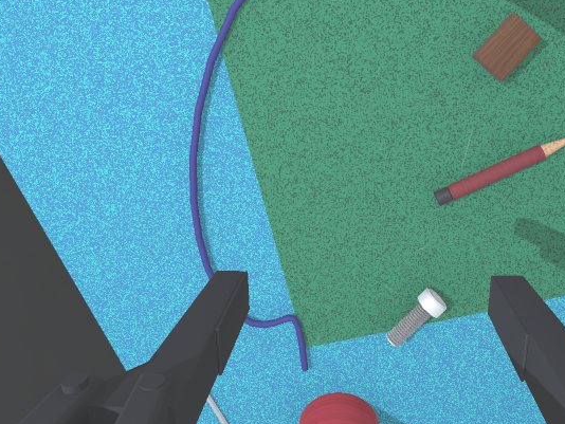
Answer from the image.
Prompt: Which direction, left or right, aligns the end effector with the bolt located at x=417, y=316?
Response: right

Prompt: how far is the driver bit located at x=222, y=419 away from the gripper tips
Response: My estimate: 40.7 cm.

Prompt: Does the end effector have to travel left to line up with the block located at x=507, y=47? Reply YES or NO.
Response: NO.

